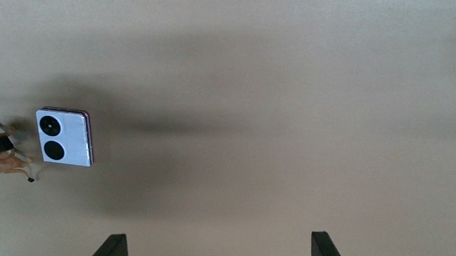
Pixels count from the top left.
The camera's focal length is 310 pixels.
How far are you from the phone near (x=64, y=137)? Measure from the fingertips.
Answer:
Around 0.38 m
